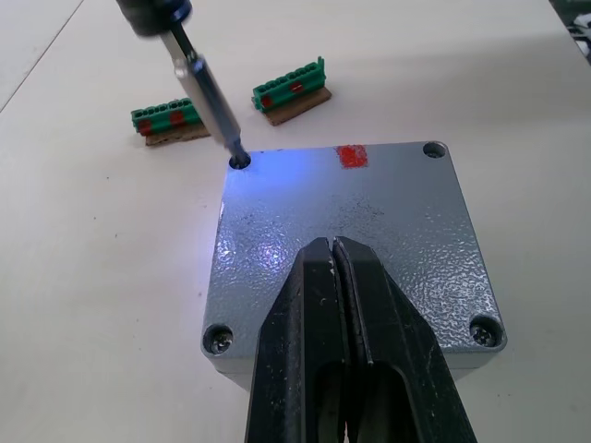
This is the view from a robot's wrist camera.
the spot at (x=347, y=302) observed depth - 7.4cm.
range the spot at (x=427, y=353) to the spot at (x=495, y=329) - 2.9cm.
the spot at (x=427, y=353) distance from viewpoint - 6.8cm.
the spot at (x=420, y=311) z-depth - 8.6cm.
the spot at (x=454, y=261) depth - 9.6cm.
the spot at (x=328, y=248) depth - 9.3cm.
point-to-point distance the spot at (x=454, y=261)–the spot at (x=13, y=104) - 27.9cm.
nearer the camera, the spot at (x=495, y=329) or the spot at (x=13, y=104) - The spot at (x=495, y=329).
